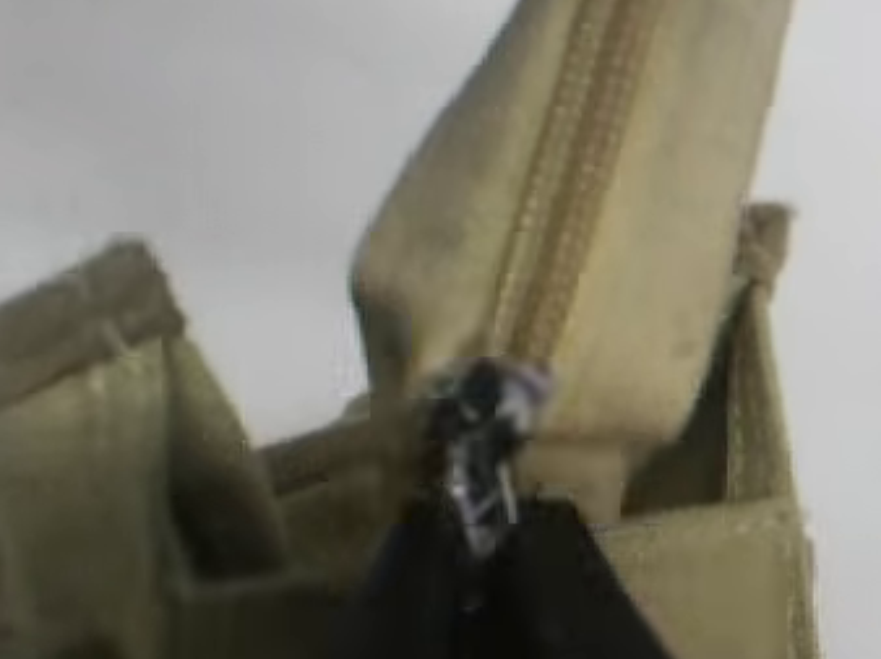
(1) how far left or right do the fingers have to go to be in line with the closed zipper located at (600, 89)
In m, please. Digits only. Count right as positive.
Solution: 0.010
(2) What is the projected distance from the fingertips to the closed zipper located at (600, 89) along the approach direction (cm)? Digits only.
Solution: 1.0
